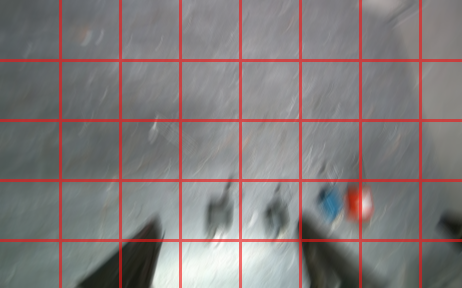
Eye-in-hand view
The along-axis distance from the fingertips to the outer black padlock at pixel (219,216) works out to 3.3 inches.
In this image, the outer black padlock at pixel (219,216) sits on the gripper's left.
